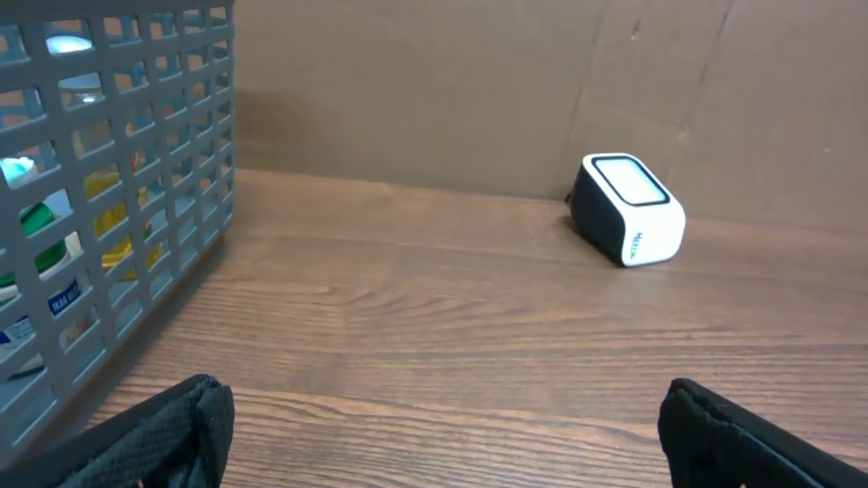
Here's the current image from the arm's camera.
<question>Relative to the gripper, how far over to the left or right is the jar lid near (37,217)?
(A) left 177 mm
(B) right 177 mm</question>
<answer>A</answer>
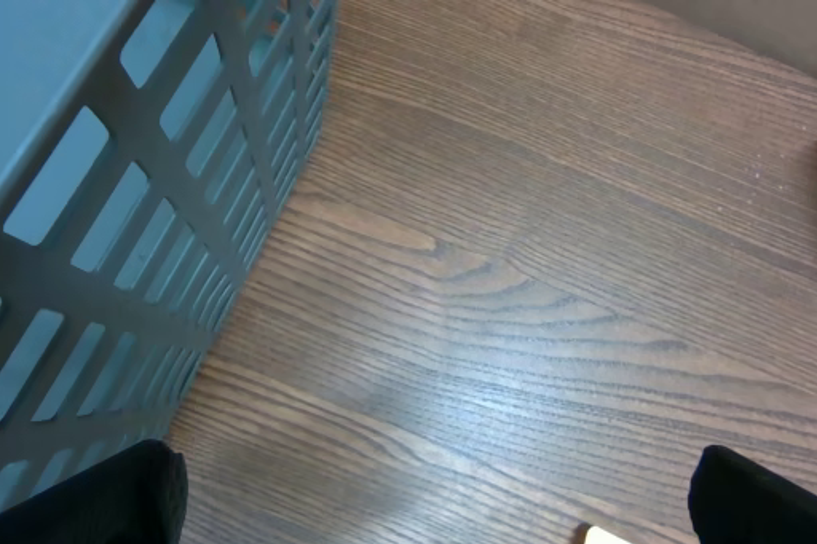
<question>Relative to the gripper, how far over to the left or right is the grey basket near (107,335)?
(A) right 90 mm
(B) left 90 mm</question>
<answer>B</answer>
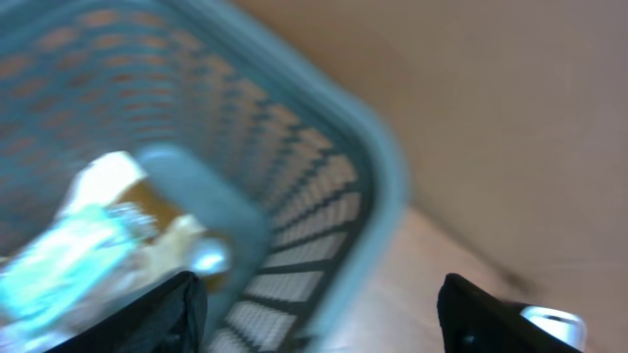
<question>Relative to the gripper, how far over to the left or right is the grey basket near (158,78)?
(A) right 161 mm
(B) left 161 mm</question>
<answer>B</answer>
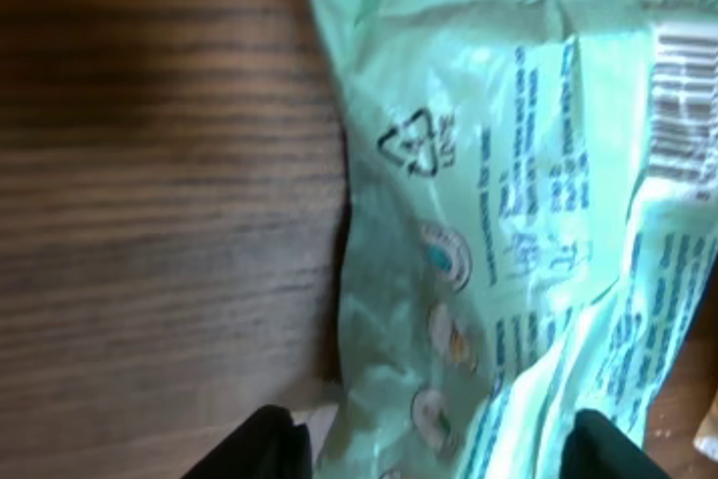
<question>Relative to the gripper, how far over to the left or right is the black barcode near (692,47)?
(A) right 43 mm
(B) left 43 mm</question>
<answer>A</answer>
